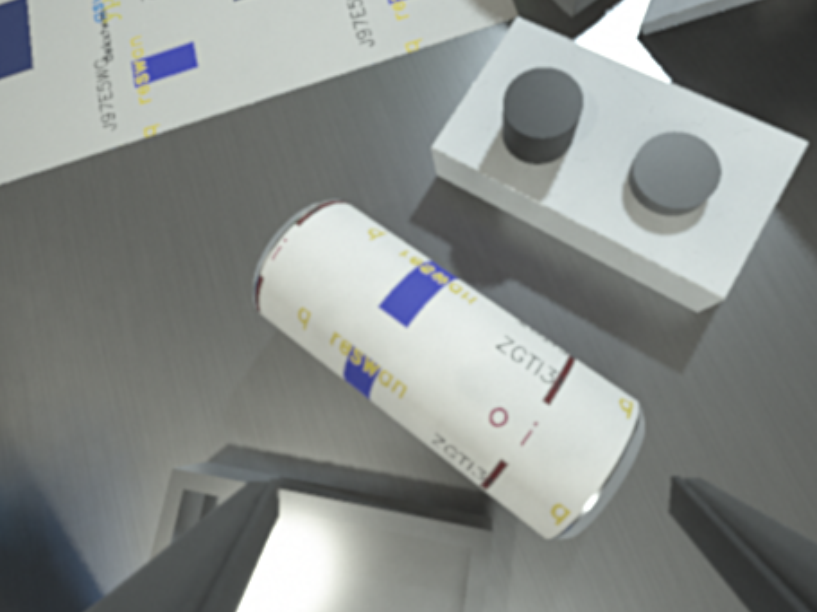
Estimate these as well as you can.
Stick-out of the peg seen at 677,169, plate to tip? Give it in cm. 0.8
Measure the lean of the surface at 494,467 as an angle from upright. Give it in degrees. 48
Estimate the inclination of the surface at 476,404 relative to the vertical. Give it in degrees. 78
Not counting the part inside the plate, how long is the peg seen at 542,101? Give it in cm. 2.1
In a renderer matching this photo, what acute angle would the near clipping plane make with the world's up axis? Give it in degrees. 76
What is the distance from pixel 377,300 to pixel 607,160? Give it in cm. 10.3
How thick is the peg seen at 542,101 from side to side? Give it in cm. 2.8
